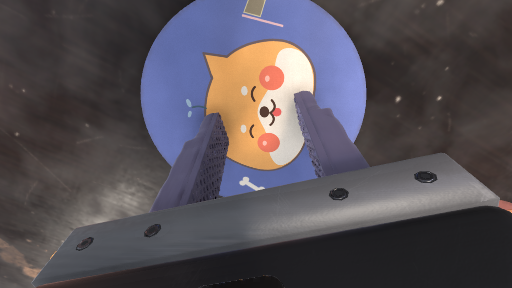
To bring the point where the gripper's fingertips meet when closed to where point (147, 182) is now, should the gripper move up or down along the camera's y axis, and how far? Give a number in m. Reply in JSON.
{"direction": "down", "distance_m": 0.049}

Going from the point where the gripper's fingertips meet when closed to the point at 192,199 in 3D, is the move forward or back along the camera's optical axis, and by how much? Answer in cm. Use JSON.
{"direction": "back", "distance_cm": 7.9}

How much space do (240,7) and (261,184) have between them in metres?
0.13

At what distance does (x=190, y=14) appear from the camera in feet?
0.54

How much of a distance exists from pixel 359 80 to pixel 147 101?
0.483 feet

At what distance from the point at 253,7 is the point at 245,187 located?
13.4 cm

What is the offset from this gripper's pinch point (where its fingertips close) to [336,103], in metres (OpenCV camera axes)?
(0.054, -0.011, 0.006)

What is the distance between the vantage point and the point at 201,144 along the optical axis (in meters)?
0.14

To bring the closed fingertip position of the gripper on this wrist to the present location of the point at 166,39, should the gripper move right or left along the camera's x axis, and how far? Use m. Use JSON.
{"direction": "left", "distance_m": 0.059}

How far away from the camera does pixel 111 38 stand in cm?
17.3

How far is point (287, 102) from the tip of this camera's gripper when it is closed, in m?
0.02

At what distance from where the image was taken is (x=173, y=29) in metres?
0.17

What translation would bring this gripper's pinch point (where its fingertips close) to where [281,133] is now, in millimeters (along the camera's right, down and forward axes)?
(16, 9, 17)

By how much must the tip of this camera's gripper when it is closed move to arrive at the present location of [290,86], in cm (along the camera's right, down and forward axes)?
(2.1, -2.2, 0.0)

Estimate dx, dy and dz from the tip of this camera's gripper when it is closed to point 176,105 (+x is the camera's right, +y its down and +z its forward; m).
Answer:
(-0.059, -0.010, 0.007)

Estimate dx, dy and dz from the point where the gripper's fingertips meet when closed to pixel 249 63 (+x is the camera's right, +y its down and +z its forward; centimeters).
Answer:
(-0.7, -3.6, -0.7)

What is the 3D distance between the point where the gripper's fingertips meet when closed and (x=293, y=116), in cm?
2.7

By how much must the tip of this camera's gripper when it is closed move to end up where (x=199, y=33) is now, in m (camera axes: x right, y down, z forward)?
(-0.038, -0.052, -0.016)

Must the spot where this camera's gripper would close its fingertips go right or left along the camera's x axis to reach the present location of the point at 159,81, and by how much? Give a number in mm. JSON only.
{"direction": "left", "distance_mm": 68}

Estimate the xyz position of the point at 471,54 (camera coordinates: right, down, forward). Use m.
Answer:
(0.141, -0.058, 0.177)
